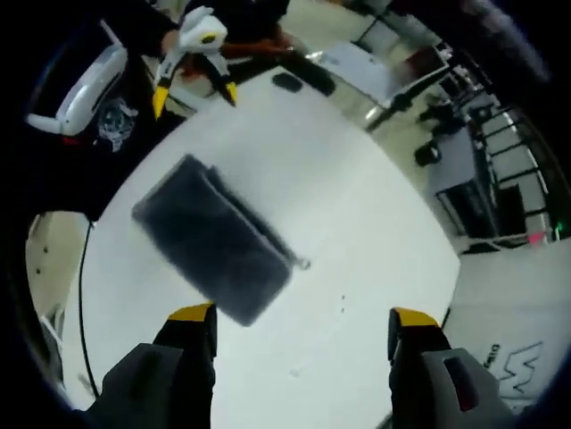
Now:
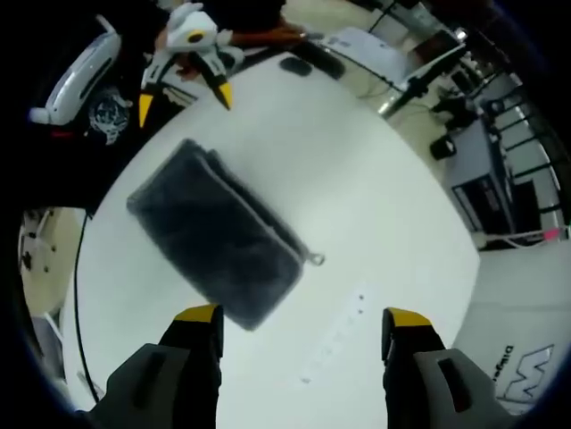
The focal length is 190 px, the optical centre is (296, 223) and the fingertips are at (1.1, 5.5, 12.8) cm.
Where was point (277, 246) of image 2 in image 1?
[269, 252]
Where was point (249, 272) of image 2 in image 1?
[244, 275]
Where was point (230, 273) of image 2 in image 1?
[227, 276]
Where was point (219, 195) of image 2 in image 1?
[217, 207]
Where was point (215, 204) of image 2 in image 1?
[214, 215]
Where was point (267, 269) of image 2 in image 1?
[260, 273]
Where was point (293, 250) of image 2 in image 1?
[282, 256]
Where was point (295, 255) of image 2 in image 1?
[284, 260]
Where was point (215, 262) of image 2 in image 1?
[213, 267]
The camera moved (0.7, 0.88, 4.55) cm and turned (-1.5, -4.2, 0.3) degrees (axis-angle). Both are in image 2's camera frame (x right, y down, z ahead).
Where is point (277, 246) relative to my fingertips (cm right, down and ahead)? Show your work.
Match in image 1: (269, 252)
Lens distortion: small
Without the rotation = (269, 252) rotated by (1.5, 4.2, -0.3) degrees = (283, 247)
Disparity in x = 283 - 277 = 6 px, too small to triangulate
Estimated depth ~ 30.7 cm
Right of the camera = (x - centre x) * depth / focal length = (277 - 296) * 30.7 / 190 = -3.1 cm
Down from the camera = (y - centre y) * depth / focal length = (246 - 223) * 30.7 / 190 = 3.7 cm
From the fingertips = (right, down, depth) - fingertips = (-3.1, 3.7, 30.7) - (1.1, 5.5, 12.8) = (-4.2, -1.8, 17.9) cm
If I closed now, would that point be between the fingertips? no
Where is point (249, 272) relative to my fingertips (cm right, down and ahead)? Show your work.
Match in image 1: (244, 275)
Lens distortion: small
Without the rotation = (244, 275) rotated by (1.5, 4.2, -0.3) degrees = (259, 269)
Disparity in x = 259 - 249 = 10 px
Pixels from centre = 259 - 296 = -37 px
Depth = (focal length * move right - pixels from centre * move ahead) / disparity = (190 * 0.7 - (-37) * 4.55) / 10 = (133 - (-168.35)) / 10 = 301.35 / 10 = 30.1 cm
Right of the camera ~ -7.9 cm
Down from the camera ~ 8.1 cm
From the fingertips = (right, down, depth) - fingertips = (-7.9, 8.1, 30.1) - (1.1, 5.5, 12.8) = (-9.0, 2.6, 17.3) cm
If I closed now, would that point be between the fingertips? no
